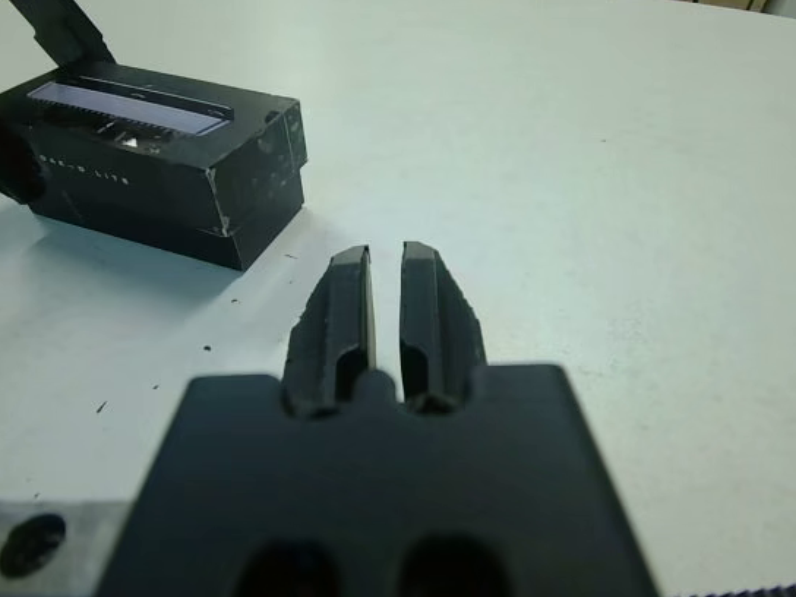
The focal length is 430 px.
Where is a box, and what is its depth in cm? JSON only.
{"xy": [158, 160], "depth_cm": 13.7}
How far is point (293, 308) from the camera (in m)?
0.150
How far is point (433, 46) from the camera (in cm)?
35.8
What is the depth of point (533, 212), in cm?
19.3
